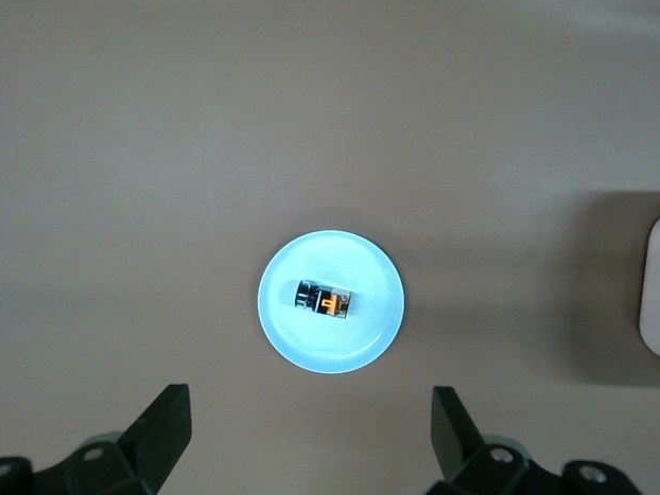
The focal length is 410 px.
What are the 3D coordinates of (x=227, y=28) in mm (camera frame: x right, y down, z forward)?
(-127, -272, 513)

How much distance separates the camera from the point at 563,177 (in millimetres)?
514

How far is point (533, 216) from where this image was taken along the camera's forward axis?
52.0 centimetres

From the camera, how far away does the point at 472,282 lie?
53.2 centimetres

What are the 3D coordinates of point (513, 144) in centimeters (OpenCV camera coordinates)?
(23.0, -12.9, 51.3)

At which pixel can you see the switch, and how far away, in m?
(325, 300), 0.503 m

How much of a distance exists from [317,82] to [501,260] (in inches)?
12.82

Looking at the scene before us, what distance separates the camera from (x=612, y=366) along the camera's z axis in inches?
21.05

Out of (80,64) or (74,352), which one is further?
(74,352)

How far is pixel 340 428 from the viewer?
55.7 cm

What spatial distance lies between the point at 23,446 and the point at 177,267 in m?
0.341

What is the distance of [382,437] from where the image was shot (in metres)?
0.556

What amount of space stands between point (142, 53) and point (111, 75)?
4.9 cm

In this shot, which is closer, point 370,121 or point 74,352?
point 370,121

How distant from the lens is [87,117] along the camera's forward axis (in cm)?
52.9

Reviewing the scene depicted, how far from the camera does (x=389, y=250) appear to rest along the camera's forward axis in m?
0.532

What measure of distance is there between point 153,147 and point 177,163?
37 millimetres
